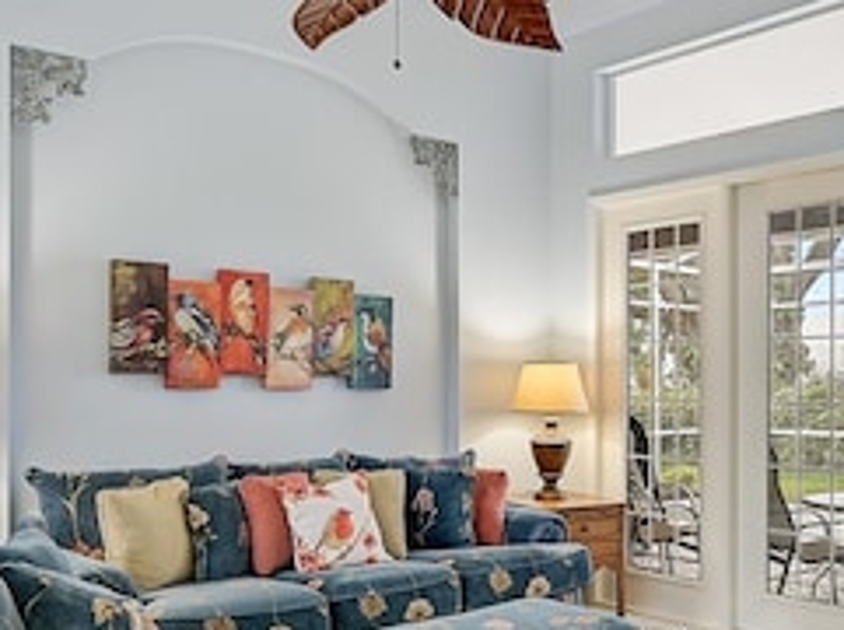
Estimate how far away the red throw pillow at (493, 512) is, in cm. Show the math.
Opposite edges: (491, 468), (488, 546)
True size: about 37.1 cm
Size in pixels = sqrt((491 - 488)^2 + (546 - 468)^2) = 78 px
Focal length: about 1010 px
Distance = focal length * true size / size in pixels = 1010 * 37.1 / 78 = 480.4 cm
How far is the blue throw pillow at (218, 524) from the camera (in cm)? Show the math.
Opposite edges: (212, 482), (224, 580)
True size: about 39.8 cm
Size in pixels = sqrt((224 - 212)^2 + (580 - 482)^2) = 99 px
Distance = focal length * true size / size in pixels = 1010 * 39.8 / 99 = 406.0 cm
